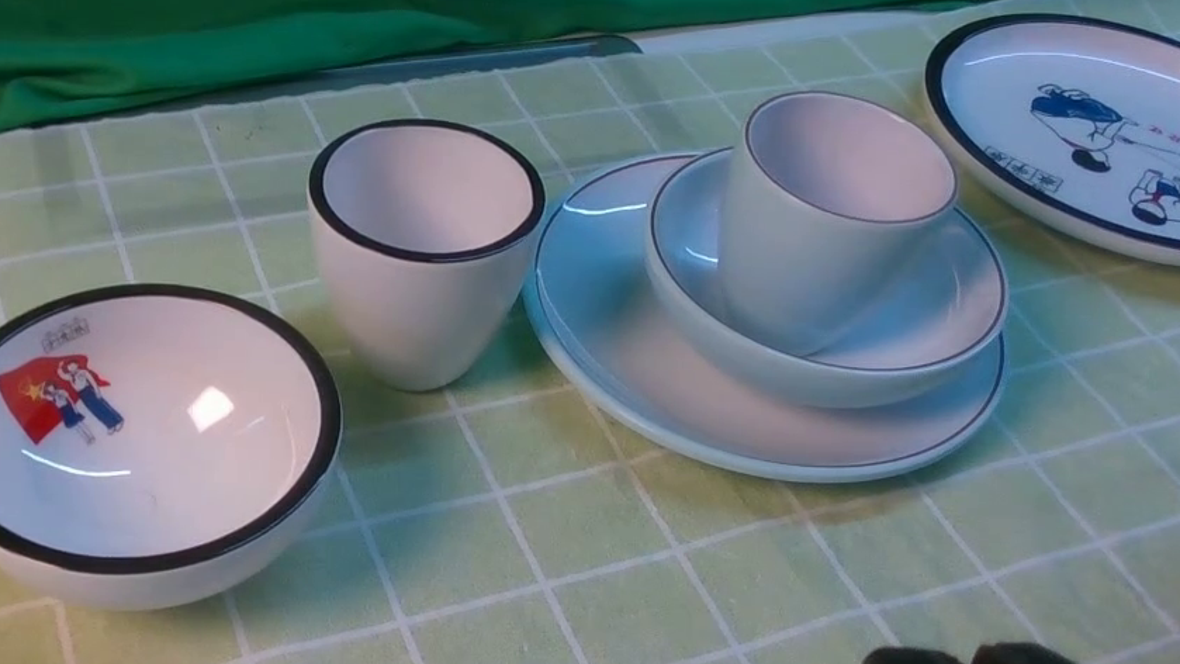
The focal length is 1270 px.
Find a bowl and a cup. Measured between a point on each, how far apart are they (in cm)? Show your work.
Bowl: pixel (137, 415), depth ≈ 40.9 cm
Cup: pixel (843, 183), depth ≈ 44.4 cm
Offset in the image plane ≈ 25.1 cm
Depth offset = 44.4 - 40.9 = 3.5 cm
Straight-line distance = √(offset in the image plane² + depth offset²) = √(25.1² + 3.5²) = 25.3 cm
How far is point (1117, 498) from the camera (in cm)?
44.9
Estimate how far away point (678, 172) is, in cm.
47.5
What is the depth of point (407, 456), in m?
0.429
